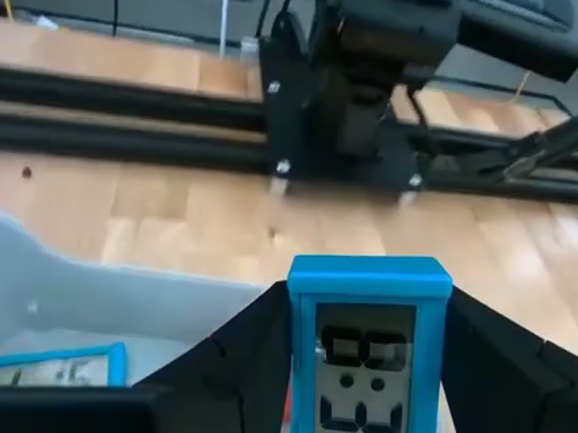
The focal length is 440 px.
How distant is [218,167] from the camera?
1.108 ft

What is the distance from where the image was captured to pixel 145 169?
32.6 cm

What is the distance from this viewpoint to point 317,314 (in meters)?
0.091

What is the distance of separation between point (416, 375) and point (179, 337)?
6.63 inches

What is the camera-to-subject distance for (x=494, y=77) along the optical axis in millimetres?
2123

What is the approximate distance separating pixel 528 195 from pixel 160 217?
327 millimetres

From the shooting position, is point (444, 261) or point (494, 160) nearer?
point (444, 261)

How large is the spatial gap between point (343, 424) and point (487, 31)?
62.1 cm

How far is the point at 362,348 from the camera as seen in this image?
3.58 inches

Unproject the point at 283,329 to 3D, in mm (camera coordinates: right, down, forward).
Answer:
(-1, 22, 85)

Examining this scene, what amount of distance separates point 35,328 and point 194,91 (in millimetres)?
254

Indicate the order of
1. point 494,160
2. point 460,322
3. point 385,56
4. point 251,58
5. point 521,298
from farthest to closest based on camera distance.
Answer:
point 251,58, point 494,160, point 521,298, point 385,56, point 460,322

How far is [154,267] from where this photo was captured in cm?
27.1

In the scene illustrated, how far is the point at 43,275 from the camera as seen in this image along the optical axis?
199mm

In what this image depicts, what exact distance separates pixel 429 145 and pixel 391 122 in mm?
40

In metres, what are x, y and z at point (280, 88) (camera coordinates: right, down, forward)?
(-0.006, -0.113, 0.391)

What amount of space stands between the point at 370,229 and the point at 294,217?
59mm

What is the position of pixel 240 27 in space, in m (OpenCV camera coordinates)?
(-0.239, -0.943, 2.226)

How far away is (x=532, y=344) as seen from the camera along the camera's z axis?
70mm

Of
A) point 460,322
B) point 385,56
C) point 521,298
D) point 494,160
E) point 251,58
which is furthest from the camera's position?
point 251,58

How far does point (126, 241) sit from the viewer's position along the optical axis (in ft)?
0.916

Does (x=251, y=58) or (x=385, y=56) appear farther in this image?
(x=251, y=58)

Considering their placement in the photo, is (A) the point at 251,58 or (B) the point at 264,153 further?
(A) the point at 251,58
